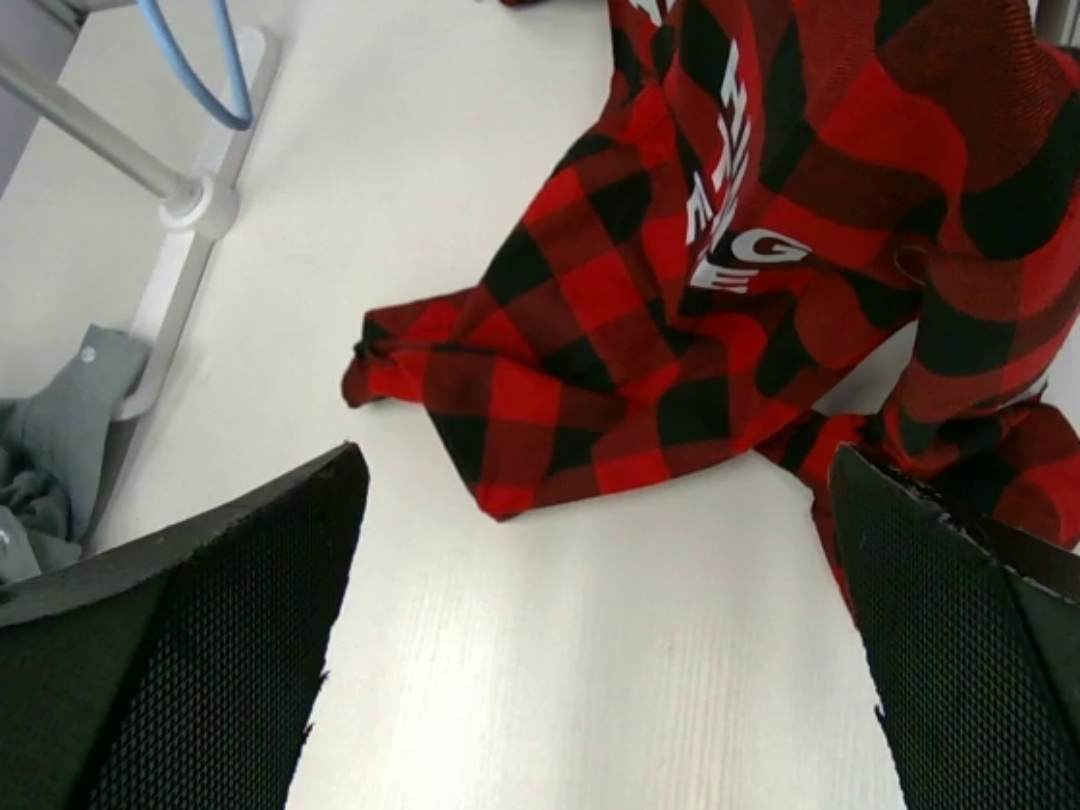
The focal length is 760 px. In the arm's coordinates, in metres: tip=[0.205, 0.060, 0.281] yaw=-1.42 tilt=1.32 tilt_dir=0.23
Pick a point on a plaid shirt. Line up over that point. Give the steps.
Plaid shirt: at (826, 174)
Spot straight below the gripper: (767, 608)
Offset right in the image ≈ 0.052 m
Offset up in the image ≈ 0.089 m
Image right, in the arm's axes = (cos(yaw), sin(yaw)) = (cos(-1.42), sin(-1.42)) = (0.150, -0.989)
Image up, in the arm's axes = (-sin(yaw), cos(yaw)) = (0.989, 0.150)
Move = offset right × image right + offset up × image up = 0.052 × (0.150, -0.989) + 0.089 × (0.989, 0.150) = (0.096, -0.038) m
New position = tip + move = (0.205, 0.060) + (0.096, -0.038) = (0.301, 0.022) m
Distance to move = √(0.096² + (-0.038)²) = 0.103 m
Already lined up (within 0.02 m)? 0.103 ≥ 0.02, so no
